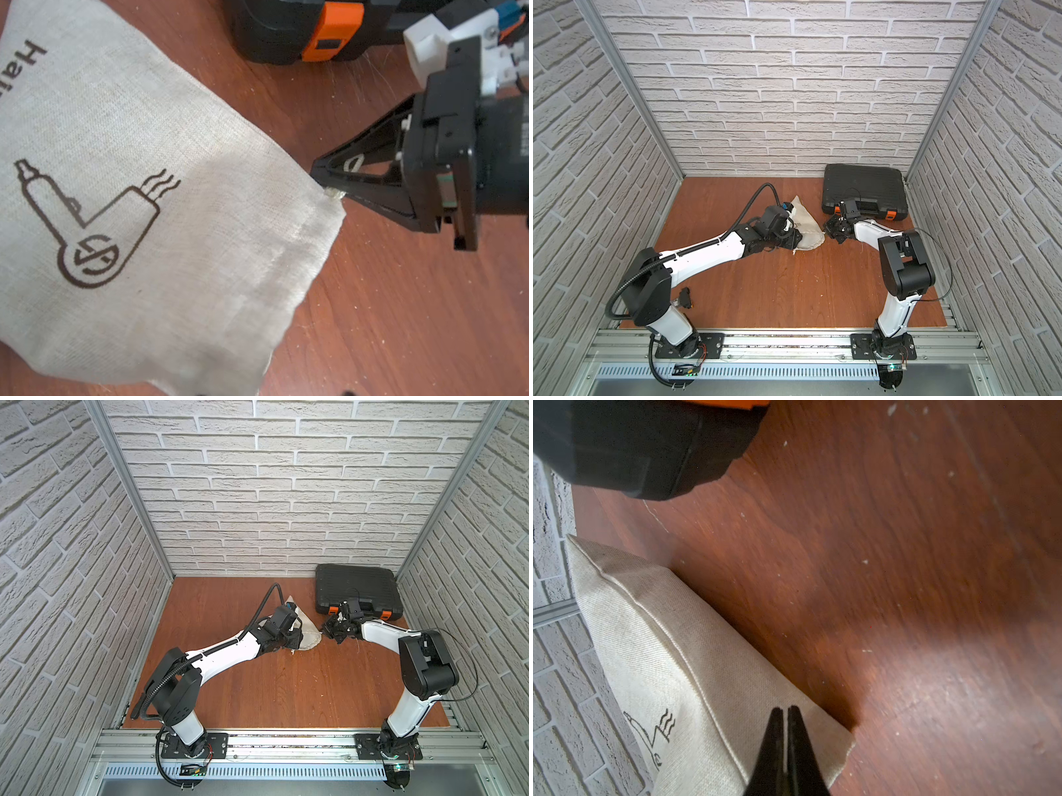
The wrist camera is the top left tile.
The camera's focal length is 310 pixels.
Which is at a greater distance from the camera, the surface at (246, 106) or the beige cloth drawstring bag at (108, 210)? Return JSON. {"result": "surface at (246, 106)"}
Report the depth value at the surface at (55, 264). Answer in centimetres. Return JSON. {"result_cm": 16.6}
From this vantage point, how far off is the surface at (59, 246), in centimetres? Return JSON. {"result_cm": 16.9}
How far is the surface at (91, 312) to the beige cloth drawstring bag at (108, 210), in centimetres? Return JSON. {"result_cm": 5.3}
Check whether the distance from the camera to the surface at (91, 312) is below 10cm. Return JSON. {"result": false}
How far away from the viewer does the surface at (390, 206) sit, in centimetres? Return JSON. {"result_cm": 18.7}
